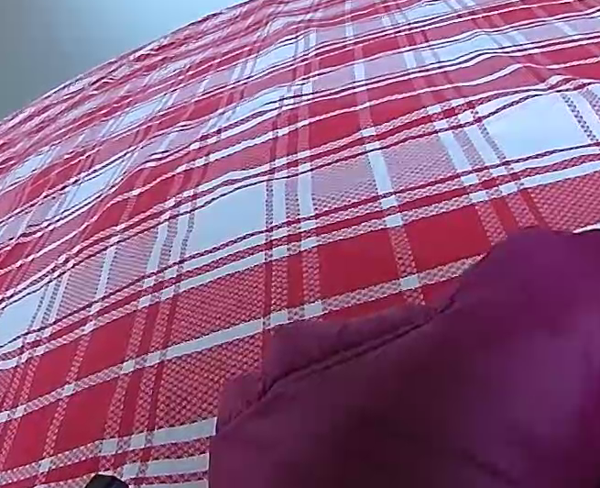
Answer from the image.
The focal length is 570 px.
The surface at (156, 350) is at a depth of twenty-four centimetres.
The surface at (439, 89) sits thirty-four centimetres from the camera.
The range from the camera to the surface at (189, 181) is thirty-six centimetres.
